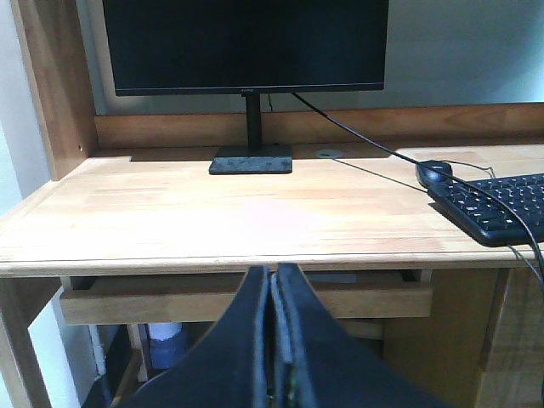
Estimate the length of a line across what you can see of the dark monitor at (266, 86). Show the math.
Real size ≈ 53.0 cm
Endpoints: (115, 86), (382, 86)
Size in the image = 382 − 115 = 267 px
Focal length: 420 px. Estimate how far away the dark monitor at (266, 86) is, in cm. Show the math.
Distance = focal length × real size / size in the image = 420 × 53.0 / 267 = 83.4 cm
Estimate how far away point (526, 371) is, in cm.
65.5
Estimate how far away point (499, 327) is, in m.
0.62
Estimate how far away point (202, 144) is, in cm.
104.1
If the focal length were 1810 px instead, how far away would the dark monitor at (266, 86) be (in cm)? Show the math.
Distance = focal length × real size / size in the image = 1810 × 53.0 / 267 = 359.3 cm
